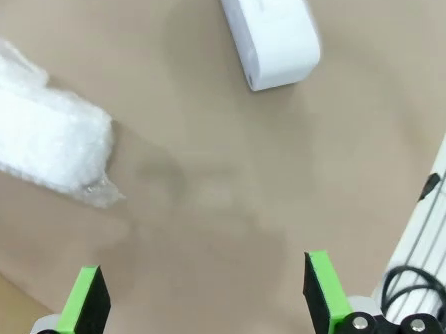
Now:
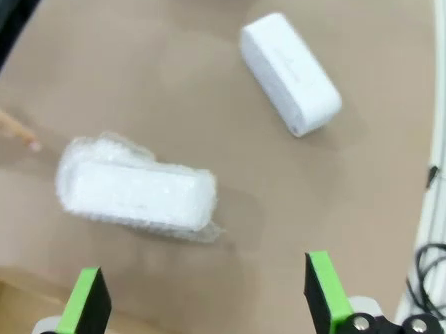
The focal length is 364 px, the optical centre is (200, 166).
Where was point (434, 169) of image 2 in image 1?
[435, 177]
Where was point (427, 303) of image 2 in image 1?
out of view
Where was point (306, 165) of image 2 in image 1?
[259, 131]
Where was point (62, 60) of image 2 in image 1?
out of view
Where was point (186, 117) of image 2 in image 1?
[115, 38]
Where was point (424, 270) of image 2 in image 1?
[391, 296]
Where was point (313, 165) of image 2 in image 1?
[269, 133]
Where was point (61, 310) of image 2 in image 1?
out of view
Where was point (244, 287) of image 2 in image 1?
[138, 273]
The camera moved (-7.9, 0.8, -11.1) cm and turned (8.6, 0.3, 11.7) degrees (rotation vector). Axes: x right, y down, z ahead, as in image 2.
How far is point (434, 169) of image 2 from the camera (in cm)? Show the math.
Same point in image 1: (435, 177)
Lens distortion: too large to triangulate
Depth ≈ 53.3 cm
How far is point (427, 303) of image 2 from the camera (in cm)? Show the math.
Same point in image 1: out of view, so can't triangulate
Depth ≈ 47.7 cm
